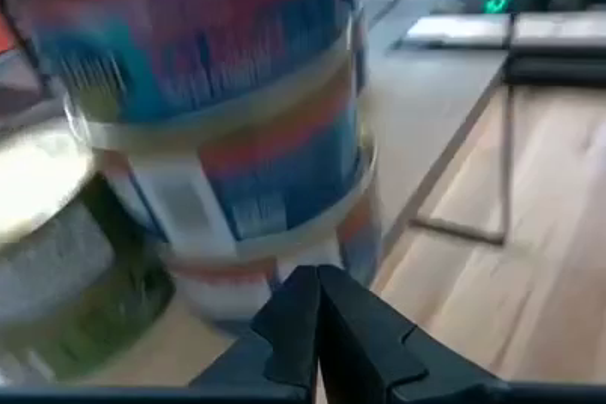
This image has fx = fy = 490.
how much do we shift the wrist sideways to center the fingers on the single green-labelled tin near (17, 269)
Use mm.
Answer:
88 millimetres to the left, more or less.
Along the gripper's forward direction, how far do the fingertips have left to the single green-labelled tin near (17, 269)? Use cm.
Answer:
About 3.3 centimetres along the axis.
